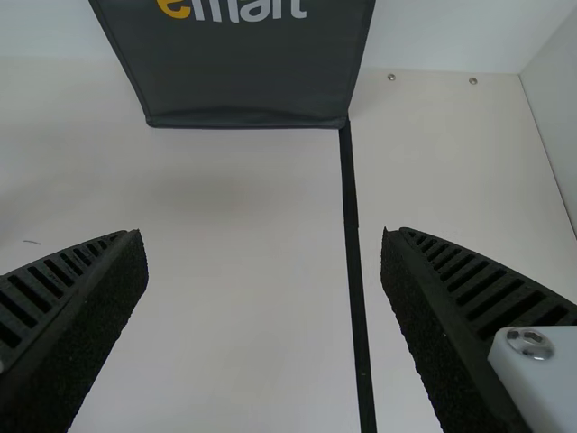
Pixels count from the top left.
Operator: Please verify whether the lens is less than 0.2 meters from the spot at pixel column 17, row 234. (yes/no)
Robot: No.
Operator: In this picture, how far from the camera is the spot at pixel column 268, row 49 (meters)? Number only.
Robot: 0.398
Operator: How far do you reckon the spot at pixel column 24, row 91 is from the spot at pixel column 268, row 49 (meters)? Number only.
Robot: 0.411
Operator: Tell me how far it is between the spot at pixel column 206, row 228 and the spot at pixel column 248, row 43. Report lengths in meters. Number only.
Robot: 0.227
Operator: Could you work out the distance between the spot at pixel column 398, row 176 and the spot at pixel column 17, row 234 (meters)? Number only.
Robot: 0.513
